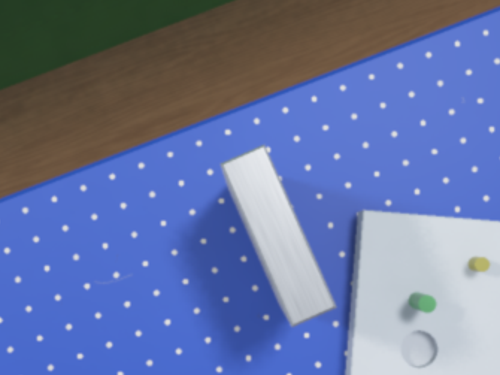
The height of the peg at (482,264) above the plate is 10 mm.
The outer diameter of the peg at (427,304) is 7 mm.
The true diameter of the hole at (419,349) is 15 mm.
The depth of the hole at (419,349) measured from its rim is 6 mm.
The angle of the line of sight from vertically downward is 4 degrees.
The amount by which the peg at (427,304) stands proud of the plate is 20 mm.
